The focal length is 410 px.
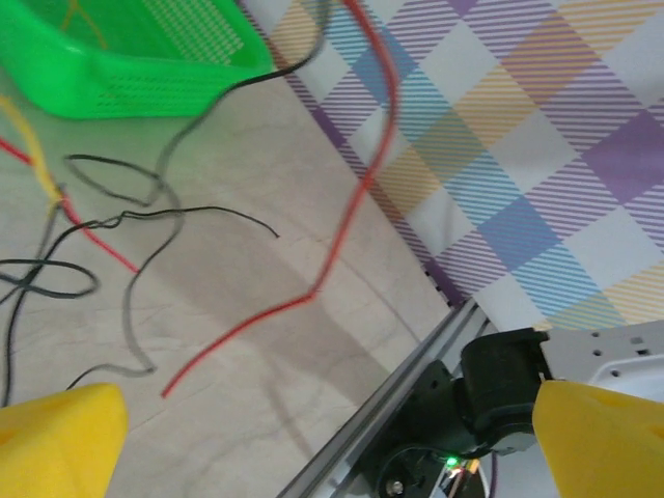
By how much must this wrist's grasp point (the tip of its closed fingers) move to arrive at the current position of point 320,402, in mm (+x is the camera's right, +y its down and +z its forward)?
(-6, 99, 266)

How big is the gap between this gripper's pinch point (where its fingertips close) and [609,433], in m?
0.05

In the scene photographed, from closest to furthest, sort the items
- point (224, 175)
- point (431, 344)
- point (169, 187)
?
point (169, 187)
point (224, 175)
point (431, 344)

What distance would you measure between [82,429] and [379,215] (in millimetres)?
577

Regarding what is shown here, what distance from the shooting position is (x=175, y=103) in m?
0.40

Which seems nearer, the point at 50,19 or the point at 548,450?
the point at 548,450

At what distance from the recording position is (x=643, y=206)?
21.04 inches

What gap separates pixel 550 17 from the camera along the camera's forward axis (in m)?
0.54

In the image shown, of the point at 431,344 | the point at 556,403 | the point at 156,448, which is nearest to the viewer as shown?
the point at 556,403

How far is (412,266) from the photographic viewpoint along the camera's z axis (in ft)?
2.01

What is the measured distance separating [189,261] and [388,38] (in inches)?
20.61

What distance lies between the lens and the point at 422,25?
632mm

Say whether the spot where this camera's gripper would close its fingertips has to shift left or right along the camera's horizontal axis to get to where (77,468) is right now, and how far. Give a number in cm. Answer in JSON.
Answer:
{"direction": "left", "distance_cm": 4.8}

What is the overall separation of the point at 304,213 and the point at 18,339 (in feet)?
1.07

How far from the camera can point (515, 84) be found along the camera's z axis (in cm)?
58.2

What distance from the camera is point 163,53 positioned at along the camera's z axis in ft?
1.61

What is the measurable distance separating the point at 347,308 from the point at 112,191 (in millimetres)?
260

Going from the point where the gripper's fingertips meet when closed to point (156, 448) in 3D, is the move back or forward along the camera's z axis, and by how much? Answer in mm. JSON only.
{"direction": "forward", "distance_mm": 162}

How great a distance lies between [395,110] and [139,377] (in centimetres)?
57.6

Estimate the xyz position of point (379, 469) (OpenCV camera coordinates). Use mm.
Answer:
(46, 188, 348)

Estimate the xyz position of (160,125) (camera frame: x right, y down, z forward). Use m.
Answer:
(-0.174, -0.131, 0.425)

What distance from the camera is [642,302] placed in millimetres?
561

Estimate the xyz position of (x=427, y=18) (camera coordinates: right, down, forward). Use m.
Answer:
(0.158, -0.359, 0.625)

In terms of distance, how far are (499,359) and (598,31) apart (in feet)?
1.52

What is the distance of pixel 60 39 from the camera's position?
26.4cm

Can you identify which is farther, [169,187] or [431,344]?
[431,344]

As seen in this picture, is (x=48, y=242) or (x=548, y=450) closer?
(x=548, y=450)
